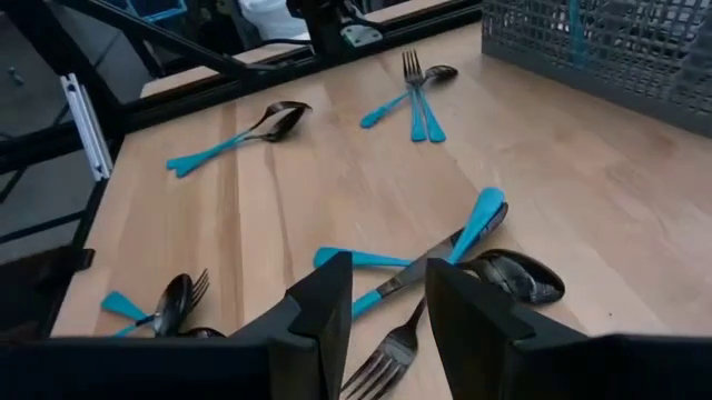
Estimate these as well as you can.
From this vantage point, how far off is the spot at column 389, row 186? Approx. 37.2cm
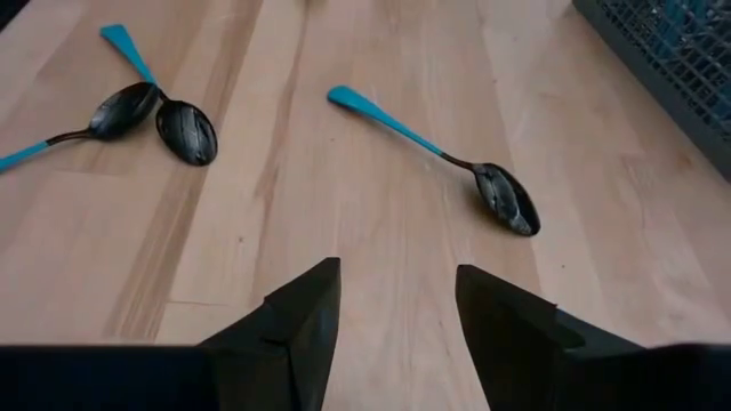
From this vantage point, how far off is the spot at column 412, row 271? Approx. 24.1cm
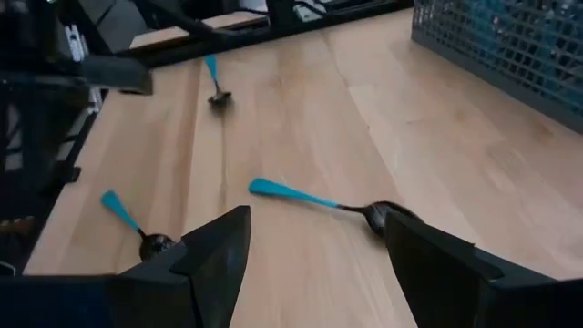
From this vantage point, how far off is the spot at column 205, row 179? Approx. 36.6cm
